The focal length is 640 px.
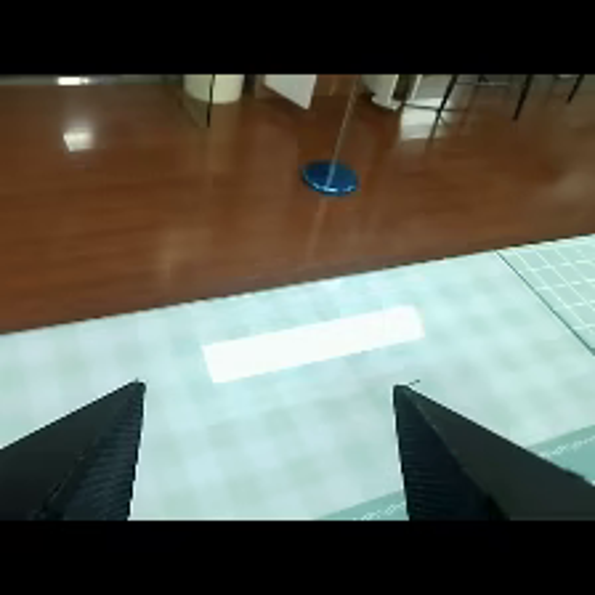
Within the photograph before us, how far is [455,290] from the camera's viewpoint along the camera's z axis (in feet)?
3.522

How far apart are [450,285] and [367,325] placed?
0.647 feet

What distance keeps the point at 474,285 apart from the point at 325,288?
0.270 meters

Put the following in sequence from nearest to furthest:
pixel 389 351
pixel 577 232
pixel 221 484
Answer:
pixel 221 484 < pixel 389 351 < pixel 577 232

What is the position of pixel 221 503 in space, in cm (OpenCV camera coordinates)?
(-6.3, 22.5, 73.3)

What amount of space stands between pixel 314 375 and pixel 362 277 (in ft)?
0.782

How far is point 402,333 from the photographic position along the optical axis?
0.979 m

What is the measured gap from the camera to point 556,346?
101.9 centimetres

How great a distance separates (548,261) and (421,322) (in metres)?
0.345

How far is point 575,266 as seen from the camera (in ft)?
3.880

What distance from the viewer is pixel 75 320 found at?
840 mm

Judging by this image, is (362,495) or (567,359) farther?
(567,359)

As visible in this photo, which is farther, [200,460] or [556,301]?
[556,301]

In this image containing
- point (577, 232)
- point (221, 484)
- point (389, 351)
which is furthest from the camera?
point (577, 232)

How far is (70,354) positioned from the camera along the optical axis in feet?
2.757

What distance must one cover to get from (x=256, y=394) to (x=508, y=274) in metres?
0.549

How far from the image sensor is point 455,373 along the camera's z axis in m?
0.939

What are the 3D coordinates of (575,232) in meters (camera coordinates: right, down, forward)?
(0.562, -0.142, 1.201)

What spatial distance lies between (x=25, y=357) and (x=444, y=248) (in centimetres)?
68.5

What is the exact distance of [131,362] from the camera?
0.849 metres

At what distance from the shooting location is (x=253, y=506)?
2.419 ft

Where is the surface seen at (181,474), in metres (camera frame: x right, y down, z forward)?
(-0.111, 0.196, 0.748)

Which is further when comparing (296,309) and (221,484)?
(296,309)
